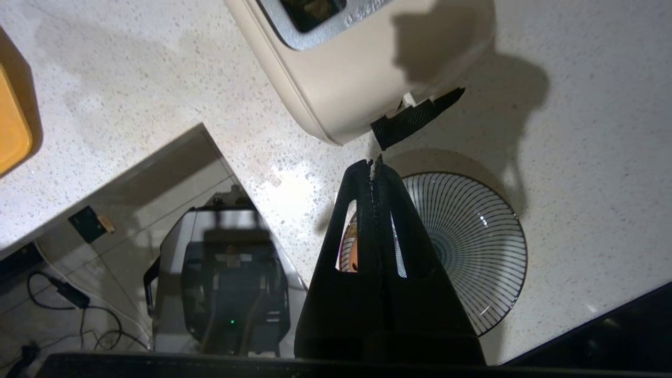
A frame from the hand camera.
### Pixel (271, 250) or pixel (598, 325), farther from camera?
pixel (271, 250)

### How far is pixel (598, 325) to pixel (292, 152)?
378 mm

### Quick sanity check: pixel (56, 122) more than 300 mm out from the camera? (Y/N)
Y

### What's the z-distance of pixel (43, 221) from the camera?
373 mm

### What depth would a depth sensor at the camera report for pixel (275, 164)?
355 mm

